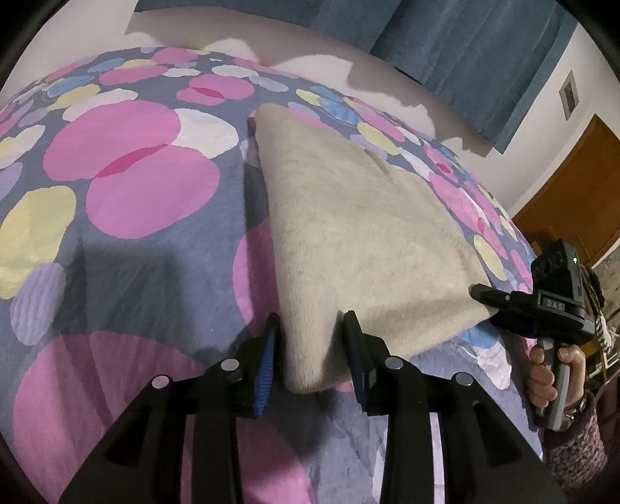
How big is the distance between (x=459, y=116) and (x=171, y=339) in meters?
1.218

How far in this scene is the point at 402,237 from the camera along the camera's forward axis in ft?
0.552

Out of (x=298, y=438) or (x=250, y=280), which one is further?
(x=250, y=280)

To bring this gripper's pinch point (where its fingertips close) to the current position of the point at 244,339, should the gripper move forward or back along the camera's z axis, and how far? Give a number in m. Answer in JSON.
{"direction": "back", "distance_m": 0.023}

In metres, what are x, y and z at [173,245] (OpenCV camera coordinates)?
(-0.080, -0.008, 0.121)

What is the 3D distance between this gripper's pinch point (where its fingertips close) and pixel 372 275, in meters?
0.044

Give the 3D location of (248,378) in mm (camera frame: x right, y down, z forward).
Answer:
(-21, 39, 69)

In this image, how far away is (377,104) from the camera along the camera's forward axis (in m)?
0.695

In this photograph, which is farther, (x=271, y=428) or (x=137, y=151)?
(x=137, y=151)

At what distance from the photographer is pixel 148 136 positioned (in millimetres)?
166

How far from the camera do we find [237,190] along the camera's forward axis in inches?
6.85

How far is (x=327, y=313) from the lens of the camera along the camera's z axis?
0.336 ft

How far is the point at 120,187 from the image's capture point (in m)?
0.125

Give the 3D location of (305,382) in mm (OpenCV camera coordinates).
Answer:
(-2, 50, 86)

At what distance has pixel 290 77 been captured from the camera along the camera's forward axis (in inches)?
19.21

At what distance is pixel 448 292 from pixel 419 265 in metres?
0.036

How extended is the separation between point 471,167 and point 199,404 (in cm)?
153.5

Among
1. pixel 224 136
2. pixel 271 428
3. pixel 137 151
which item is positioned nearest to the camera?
pixel 271 428

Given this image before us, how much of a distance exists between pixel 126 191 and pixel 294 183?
0.395ft

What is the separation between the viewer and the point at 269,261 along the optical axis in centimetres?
14.5

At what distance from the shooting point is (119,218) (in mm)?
112

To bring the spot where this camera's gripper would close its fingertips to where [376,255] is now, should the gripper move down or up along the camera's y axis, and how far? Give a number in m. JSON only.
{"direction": "up", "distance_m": 0.036}

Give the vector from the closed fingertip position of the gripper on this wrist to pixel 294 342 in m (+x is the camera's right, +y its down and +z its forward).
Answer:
(-0.007, 0.000, -0.038)

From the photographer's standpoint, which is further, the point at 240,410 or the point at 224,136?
the point at 224,136

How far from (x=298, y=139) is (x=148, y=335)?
0.548 ft

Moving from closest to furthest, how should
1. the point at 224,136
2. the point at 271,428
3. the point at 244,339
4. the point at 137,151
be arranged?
the point at 271,428 → the point at 244,339 → the point at 137,151 → the point at 224,136

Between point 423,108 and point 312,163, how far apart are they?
0.907 m
